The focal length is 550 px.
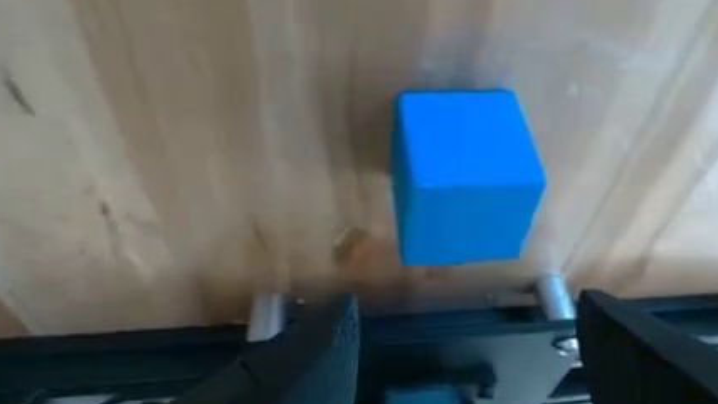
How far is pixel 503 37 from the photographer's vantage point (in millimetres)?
119

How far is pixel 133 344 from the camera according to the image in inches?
8.10

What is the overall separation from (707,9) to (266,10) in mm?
96

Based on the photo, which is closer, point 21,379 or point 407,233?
point 407,233

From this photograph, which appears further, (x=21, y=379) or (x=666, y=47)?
(x=21, y=379)

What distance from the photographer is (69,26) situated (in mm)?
113

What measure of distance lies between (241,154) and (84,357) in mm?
116

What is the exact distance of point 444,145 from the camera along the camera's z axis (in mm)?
117

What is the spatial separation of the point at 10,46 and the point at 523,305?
0.18 m

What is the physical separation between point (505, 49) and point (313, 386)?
0.09m

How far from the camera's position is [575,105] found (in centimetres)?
13.5

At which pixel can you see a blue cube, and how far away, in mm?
(461, 174), 112 mm

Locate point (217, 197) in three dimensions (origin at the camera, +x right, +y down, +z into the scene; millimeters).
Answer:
(-38, -1, 154)

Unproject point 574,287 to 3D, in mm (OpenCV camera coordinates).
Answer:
(86, 34, 208)

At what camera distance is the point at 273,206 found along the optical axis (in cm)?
15.9

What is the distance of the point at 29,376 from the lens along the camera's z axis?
201 mm

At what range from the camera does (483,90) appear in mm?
130

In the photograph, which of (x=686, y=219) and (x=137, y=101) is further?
(x=686, y=219)
